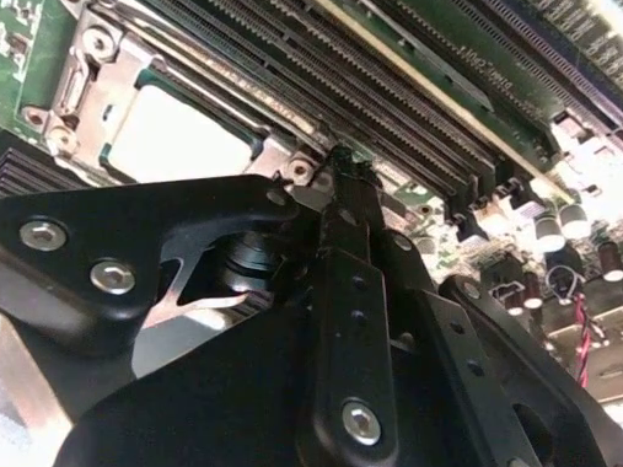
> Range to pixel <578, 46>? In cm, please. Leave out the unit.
11.6
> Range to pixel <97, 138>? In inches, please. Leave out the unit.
6.3
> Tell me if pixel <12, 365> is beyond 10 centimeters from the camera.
No
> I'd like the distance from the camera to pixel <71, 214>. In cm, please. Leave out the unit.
7.7
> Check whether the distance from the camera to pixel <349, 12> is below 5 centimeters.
No
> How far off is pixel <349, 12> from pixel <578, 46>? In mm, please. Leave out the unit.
64
